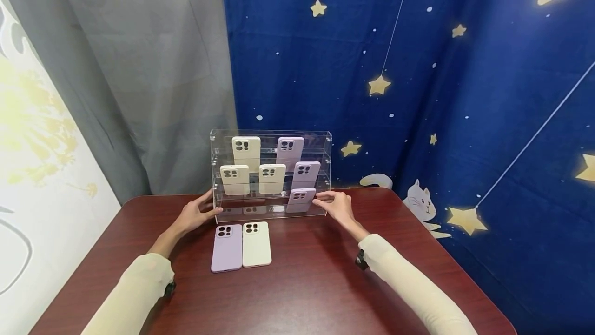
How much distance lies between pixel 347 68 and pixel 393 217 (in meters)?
0.584

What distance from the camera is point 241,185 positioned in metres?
0.823

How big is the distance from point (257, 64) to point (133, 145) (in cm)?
51.0

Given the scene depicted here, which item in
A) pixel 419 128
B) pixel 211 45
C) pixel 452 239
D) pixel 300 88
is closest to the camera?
pixel 211 45

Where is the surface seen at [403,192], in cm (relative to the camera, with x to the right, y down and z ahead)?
(39.9, 11.2, 87.2)

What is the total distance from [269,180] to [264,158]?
0.298ft

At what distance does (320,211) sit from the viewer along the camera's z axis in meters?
0.770

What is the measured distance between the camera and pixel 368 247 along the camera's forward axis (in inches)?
19.18

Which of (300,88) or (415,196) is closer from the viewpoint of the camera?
(300,88)

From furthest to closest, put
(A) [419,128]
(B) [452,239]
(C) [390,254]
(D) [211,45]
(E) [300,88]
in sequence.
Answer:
(A) [419,128]
(B) [452,239]
(E) [300,88]
(D) [211,45]
(C) [390,254]

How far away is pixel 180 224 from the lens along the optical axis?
540mm

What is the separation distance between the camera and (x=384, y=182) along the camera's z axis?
92.4cm

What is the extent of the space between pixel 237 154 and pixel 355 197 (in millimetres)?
509

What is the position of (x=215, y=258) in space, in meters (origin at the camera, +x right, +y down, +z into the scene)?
(-0.226, 0.262, 0.570)

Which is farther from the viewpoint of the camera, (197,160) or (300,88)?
(197,160)

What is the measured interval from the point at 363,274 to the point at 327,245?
4.97 inches

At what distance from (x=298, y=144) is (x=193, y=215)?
35.1 centimetres

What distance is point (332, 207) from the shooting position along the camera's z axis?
59.7 cm

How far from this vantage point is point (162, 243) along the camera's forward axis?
0.484 m

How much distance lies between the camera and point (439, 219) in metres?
0.700

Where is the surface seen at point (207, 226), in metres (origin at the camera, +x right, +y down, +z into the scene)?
(-0.286, 0.199, 0.659)

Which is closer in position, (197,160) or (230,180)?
(230,180)

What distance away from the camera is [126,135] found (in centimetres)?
69.6
